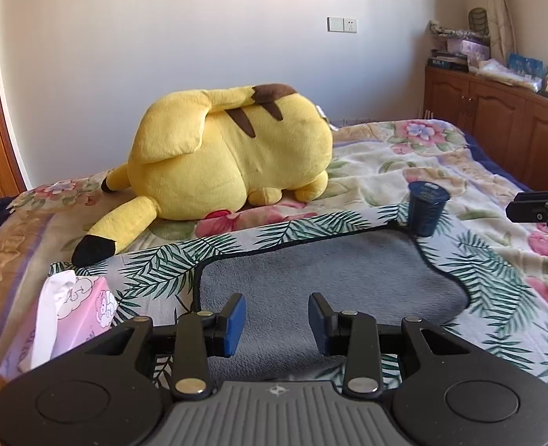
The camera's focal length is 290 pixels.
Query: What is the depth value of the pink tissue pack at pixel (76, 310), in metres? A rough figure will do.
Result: 0.23 m.
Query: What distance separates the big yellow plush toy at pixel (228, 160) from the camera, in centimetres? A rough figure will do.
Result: Roughly 47 cm from the viewpoint.
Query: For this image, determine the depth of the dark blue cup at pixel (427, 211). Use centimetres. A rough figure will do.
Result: It's roughly 37 cm from the lens.
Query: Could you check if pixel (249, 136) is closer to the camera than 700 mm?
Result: Yes
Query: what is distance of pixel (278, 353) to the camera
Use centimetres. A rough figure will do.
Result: The depth is 23 cm.
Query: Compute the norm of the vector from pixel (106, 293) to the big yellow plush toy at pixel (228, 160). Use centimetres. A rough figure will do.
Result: Roughly 28 cm.
